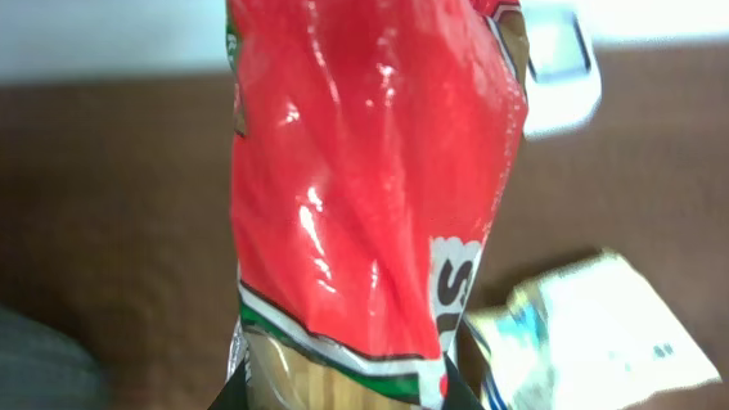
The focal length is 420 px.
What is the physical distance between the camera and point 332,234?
64 mm

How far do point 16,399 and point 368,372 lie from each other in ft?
1.190

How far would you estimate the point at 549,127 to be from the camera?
522mm

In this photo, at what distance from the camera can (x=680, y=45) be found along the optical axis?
594 mm

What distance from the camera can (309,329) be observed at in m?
0.063

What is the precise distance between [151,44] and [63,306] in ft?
1.124

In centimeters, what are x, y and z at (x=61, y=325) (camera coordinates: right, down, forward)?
(-32.0, 12.7, 42.4)

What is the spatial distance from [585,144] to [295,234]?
54.6cm

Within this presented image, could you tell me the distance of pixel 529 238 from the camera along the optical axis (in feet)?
1.540

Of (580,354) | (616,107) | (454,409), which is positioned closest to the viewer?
(454,409)

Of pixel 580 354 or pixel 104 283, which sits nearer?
pixel 580 354

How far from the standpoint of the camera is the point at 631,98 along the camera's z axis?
55.4 cm

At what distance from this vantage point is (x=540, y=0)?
51.7 cm

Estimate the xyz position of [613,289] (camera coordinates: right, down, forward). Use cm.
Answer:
(24.0, 8.2, 40.9)

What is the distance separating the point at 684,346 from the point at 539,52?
33.3 cm

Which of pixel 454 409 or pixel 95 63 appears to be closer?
pixel 454 409

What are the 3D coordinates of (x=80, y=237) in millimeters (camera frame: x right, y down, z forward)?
(-330, 37, 469)

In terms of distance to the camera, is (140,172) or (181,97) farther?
(181,97)

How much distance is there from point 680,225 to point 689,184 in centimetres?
5.9

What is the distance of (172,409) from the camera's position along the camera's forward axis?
391mm

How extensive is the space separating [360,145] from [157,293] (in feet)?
1.474

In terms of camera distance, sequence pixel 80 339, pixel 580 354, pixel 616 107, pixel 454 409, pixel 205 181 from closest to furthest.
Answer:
1. pixel 454 409
2. pixel 580 354
3. pixel 80 339
4. pixel 205 181
5. pixel 616 107

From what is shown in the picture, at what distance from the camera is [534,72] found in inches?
19.09
